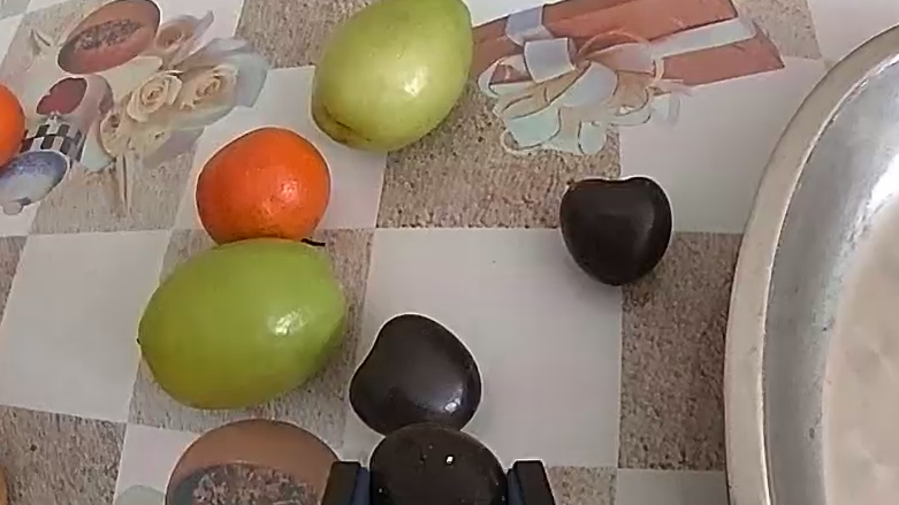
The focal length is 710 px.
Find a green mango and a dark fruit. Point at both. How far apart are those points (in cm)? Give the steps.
Green mango: pixel (243, 323), depth ≈ 15.0 cm
Dark fruit: pixel (416, 375), depth ≈ 15.0 cm
Gap across the image ≈ 3.9 cm
Depth gap = 15.0 - 15.0 = 0.0 cm
Total distance = √(gap across the image² + depth gap²) = √(3.9² + 0.0²) = 3.9 cm
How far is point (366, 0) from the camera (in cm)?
22.3
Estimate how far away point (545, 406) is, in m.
0.162
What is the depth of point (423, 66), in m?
0.171
